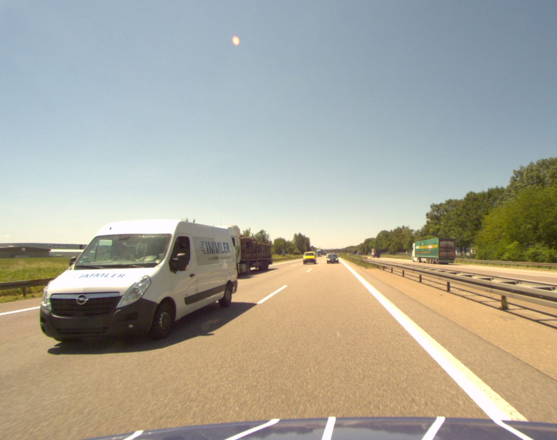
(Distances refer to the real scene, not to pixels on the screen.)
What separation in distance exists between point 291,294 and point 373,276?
9648 millimetres

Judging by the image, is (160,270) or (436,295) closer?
(160,270)

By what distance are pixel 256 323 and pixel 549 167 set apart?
67.9 m

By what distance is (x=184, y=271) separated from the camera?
23.0 ft

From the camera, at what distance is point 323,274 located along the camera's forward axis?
78.7ft

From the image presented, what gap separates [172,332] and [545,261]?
4325 cm

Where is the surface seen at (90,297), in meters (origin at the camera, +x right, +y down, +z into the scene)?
(-3.18, 1.39, 6.08)

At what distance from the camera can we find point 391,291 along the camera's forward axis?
1216 centimetres

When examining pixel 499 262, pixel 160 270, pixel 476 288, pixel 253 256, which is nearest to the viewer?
pixel 160 270

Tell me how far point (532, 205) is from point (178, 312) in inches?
1852

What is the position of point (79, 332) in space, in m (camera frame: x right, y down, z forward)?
(-3.32, 1.98, 5.96)

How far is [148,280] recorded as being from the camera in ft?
21.1

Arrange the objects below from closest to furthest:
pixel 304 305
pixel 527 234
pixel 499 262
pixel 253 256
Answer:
pixel 304 305, pixel 253 256, pixel 499 262, pixel 527 234

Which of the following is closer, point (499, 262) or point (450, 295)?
point (450, 295)

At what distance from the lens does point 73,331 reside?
19.6 ft

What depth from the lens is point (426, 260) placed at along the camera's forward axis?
164 feet

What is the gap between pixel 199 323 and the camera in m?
8.33

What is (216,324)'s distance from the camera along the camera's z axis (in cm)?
804

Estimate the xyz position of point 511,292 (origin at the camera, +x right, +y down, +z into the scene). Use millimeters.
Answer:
(5048, 1556, 6109)

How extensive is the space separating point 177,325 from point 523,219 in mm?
46196

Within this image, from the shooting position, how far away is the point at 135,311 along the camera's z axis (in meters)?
5.93

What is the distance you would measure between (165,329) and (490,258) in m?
54.0
